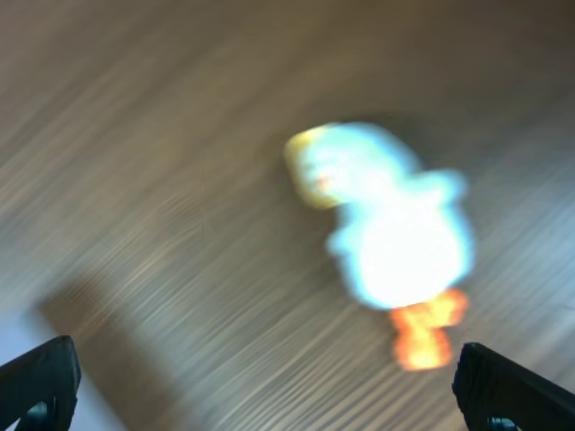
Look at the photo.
Question: Depth of point (552, 273) from the viewer? Tell me briefly.
Answer: Somewhere near 29.3 centimetres.

Question: Where along the depth axis is point (544, 263), counting from the camera? Tell me briefly.
Answer: The camera is 29.4 centimetres from point (544, 263).

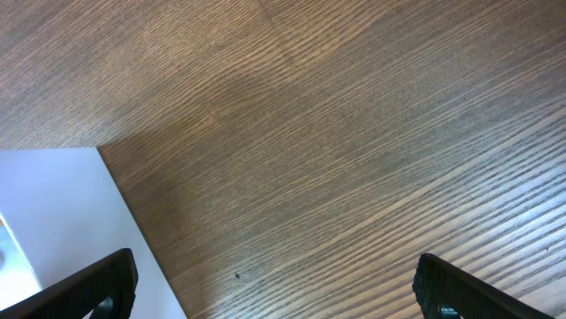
Question: Depth of point (285, 161) from the viewer? Tell me briefly.
Answer: Somewhere near 22.2 centimetres.

Question: Where along the depth axis is point (24, 206), counting from the camera? Tell me briefly.
Answer: The camera is 15.6 centimetres from point (24, 206).

